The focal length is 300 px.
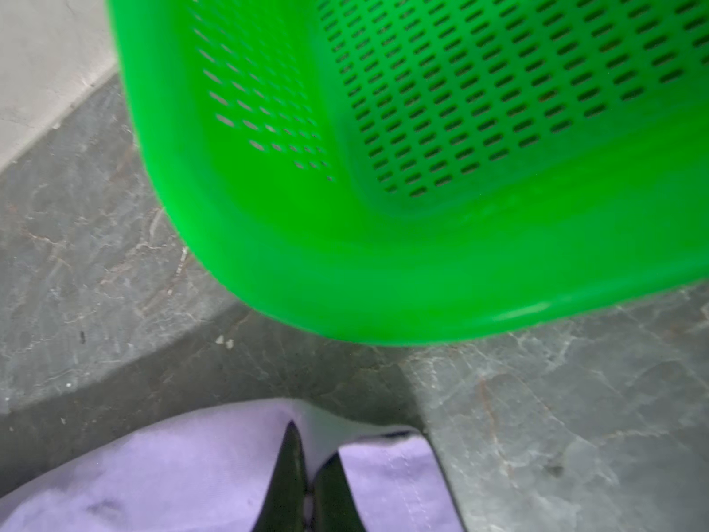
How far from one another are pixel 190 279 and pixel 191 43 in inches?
5.23

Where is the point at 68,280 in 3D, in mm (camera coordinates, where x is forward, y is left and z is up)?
(206, 226, -11)

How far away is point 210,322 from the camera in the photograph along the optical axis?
17.3cm

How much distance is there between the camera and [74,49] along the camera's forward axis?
20.0 centimetres

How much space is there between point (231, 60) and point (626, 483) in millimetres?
202

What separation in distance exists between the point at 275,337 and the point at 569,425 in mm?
134

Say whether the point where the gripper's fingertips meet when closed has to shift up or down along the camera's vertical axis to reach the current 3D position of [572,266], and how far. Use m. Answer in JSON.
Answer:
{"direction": "up", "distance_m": 0.050}

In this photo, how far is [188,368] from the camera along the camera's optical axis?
17.5 centimetres

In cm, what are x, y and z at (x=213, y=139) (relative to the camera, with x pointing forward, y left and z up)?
(7.4, 3.7, 3.1)

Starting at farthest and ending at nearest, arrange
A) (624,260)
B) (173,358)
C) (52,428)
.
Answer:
1. (52,428)
2. (173,358)
3. (624,260)

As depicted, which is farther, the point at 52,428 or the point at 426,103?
the point at 52,428

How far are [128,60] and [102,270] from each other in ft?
0.615

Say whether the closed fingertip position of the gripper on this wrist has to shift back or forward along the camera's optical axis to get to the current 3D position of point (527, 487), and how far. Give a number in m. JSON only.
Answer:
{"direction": "forward", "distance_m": 0.040}

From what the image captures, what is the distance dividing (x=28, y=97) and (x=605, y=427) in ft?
1.393

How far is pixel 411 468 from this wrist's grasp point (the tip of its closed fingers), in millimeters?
70

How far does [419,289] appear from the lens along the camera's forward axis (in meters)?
0.054

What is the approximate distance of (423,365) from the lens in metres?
0.145

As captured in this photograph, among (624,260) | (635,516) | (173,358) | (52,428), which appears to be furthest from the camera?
(52,428)

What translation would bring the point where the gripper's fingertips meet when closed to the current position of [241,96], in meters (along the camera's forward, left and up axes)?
(0.001, 0.023, 0.103)

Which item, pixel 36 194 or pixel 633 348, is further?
pixel 36 194

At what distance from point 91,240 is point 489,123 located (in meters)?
0.269

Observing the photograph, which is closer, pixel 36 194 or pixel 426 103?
pixel 426 103

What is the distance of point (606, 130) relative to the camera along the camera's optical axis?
12.9 cm

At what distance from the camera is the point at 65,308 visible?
20.6 cm

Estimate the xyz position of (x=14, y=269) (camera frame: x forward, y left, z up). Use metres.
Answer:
(0.225, 0.302, -0.003)

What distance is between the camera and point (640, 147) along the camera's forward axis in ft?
0.414

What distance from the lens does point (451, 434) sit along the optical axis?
14.1cm
